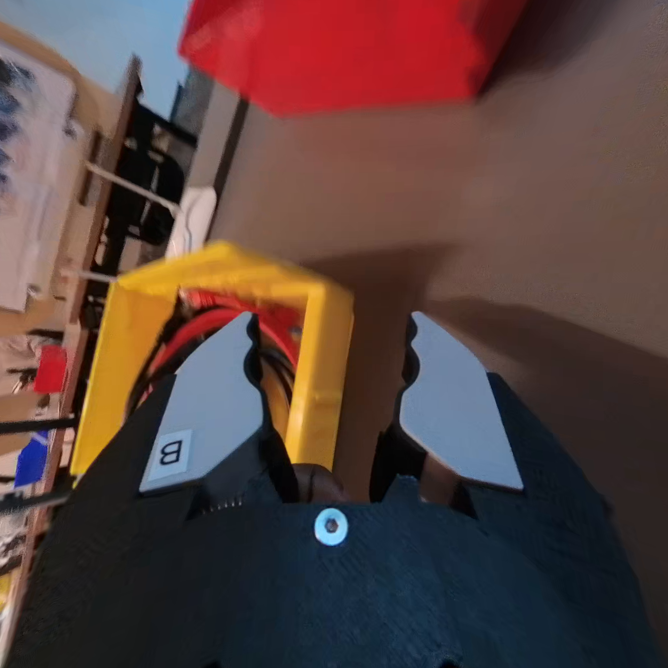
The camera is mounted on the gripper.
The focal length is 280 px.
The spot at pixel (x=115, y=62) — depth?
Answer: Around 316 centimetres.
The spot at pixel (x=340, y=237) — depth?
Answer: Around 23 centimetres.
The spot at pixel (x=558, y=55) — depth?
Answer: Around 14 centimetres.
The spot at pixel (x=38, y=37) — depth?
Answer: Around 280 centimetres.
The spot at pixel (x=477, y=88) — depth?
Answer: Around 16 centimetres.
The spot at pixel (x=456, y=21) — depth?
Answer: Around 12 centimetres.
